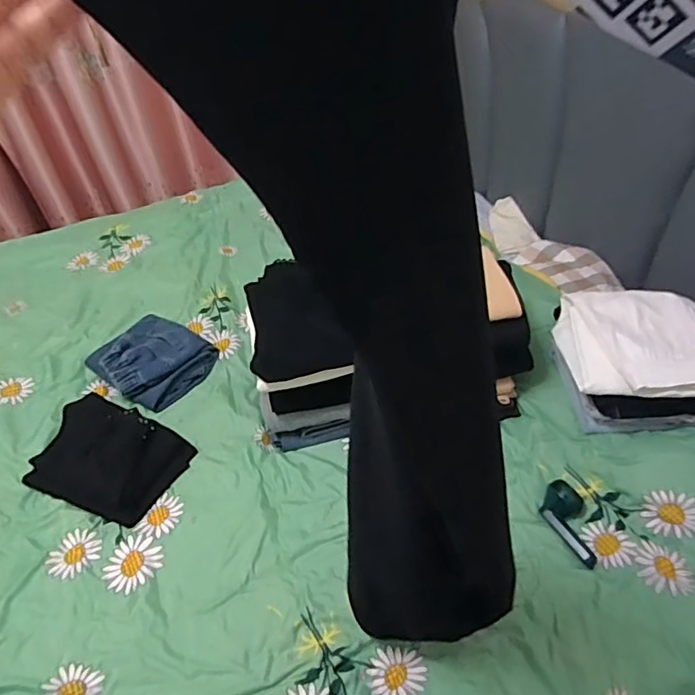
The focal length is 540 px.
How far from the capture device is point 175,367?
127.1cm

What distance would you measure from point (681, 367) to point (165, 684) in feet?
3.50

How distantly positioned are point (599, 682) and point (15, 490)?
1097 millimetres

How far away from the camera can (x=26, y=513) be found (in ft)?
3.48

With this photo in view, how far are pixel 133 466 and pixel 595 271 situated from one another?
47.20 inches

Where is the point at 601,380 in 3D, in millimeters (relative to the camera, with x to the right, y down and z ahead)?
(494, 65, 1031)

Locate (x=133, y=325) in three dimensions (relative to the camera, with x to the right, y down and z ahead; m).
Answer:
(-0.517, -0.052, 1.355)

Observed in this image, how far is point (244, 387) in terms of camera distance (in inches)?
49.35

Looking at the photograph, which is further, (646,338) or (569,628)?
(646,338)

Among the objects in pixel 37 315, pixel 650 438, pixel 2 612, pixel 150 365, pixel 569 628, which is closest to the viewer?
pixel 569 628

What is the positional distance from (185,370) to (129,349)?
0.469ft

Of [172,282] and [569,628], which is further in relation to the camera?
[172,282]

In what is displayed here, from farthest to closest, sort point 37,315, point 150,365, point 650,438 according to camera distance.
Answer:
point 37,315 > point 150,365 > point 650,438

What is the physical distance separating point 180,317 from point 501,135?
1089 mm

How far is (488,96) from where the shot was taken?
1.62 metres

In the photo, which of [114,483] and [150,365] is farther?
[150,365]

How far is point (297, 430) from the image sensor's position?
1.14m

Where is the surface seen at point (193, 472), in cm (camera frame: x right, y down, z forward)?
(-31.1, 25.6, 112.0)

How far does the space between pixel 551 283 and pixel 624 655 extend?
2.765ft

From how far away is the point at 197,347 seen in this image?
1317 millimetres

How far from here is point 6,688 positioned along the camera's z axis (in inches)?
33.54

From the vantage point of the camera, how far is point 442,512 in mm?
509

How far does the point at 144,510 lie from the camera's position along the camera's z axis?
106.7 cm
